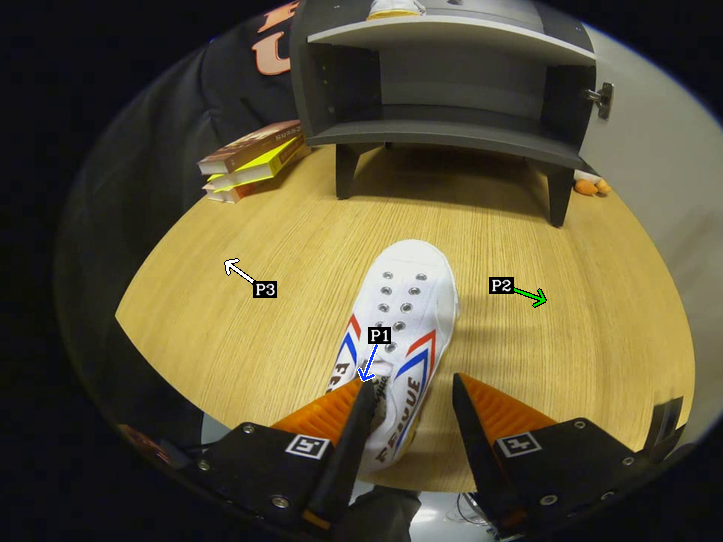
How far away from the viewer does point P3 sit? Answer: 331 mm.
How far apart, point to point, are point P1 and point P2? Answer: 207 mm.
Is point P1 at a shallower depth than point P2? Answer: Yes.
